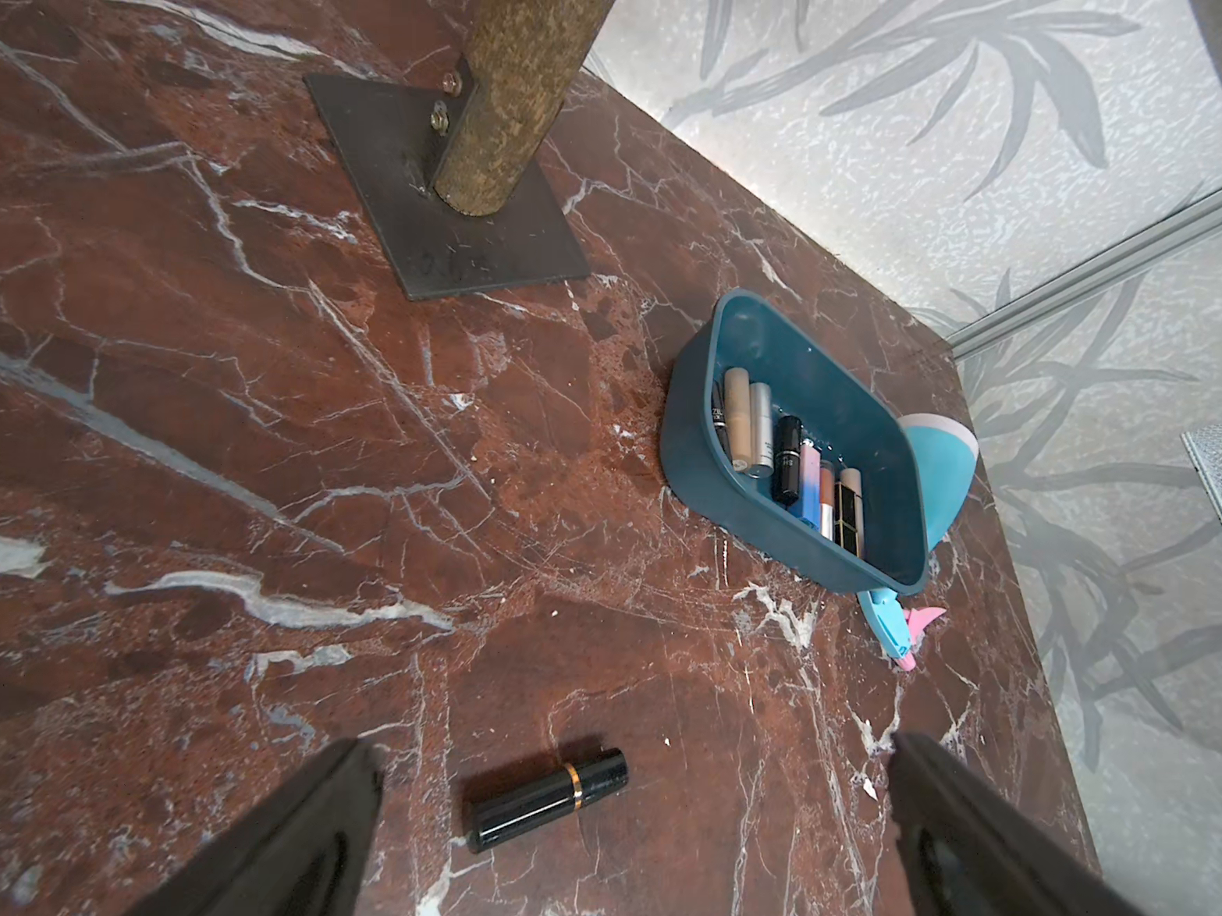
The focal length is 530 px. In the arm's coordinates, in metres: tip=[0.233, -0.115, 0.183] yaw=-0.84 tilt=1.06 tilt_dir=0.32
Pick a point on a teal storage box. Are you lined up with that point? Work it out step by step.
Teal storage box: at (750, 336)
Going straight down, the gripper lands at: (389, 750)
Offset right in the picture ≈ 0.214 m
Offset up in the picture ≈ 0.277 m
Picture right, in the arm's axes = (cos(yaw), sin(yaw)) = (cos(-0.84), sin(-0.84)) = (0.667, -0.745)
Picture up, in the arm's axes = (-sin(yaw), cos(yaw)) = (0.745, 0.667)
Move = offset right × picture right + offset up × picture up = 0.214 × (0.667, -0.745) + 0.277 × (0.745, 0.667) = (0.349, 0.025) m
New position = tip + move = (0.233, -0.115) + (0.349, 0.025) = (0.582, -0.090) m
Length of the move = √(0.349² + 0.025²) = 0.350 m
Lined up (within 0.02 m)? 0.350 ≥ 0.02, so no
